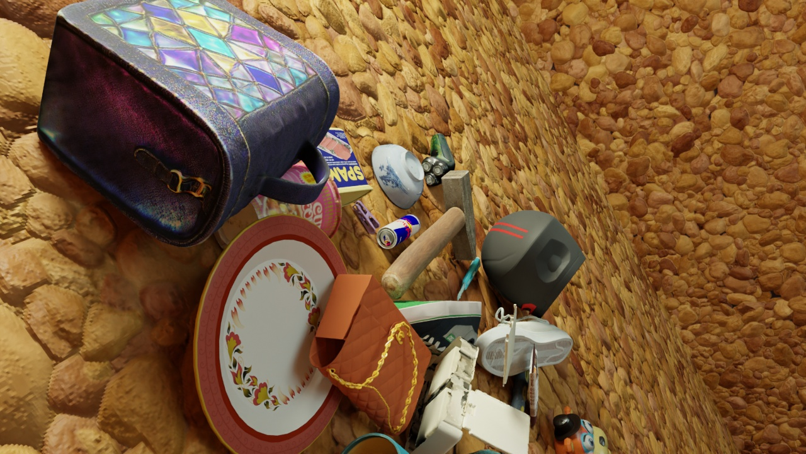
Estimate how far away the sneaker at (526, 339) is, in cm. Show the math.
Edge pixels: (474, 343), (573, 343)
Actual size across the line of sight ≈ 17.1 cm
Size in the image = 573 - 474 = 99 px
Focal length ≈ 580 px
Depth = focal length * actual size / size in the image = 580 * 17.1 / 99 = 100.2 cm
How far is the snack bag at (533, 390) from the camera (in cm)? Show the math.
Edge pixels: (533, 346), (532, 426)
Actual size across the line of sight ≈ 13.5 cm
Size in the image = sqrt((533 - 532)^2 + (426 - 346)^2) = 80 px
Depth = focal length * actual size / size in the image = 580 * 13.5 / 80 = 97.9 cm
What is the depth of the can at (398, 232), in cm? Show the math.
Edge pixels: (377, 243), (419, 221)
Actual size across the line of sight ≈ 7.1 cm
Size in the image = sqrt((419 - 377)^2 + (243 - 221)^2) = 47 px
Depth = focal length * actual size / size in the image = 580 * 7.1 / 47 = 87.6 cm
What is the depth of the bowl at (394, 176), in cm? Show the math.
Edge pixels: (397, 144), (398, 207)
Actual size across the line of sight ≈ 10.1 cm
Size in the image = sqrt((398 - 397)^2 + (207 - 144)^2) = 63 px
Depth = focal length * actual size / size in the image = 580 * 10.1 / 63 = 93.0 cm
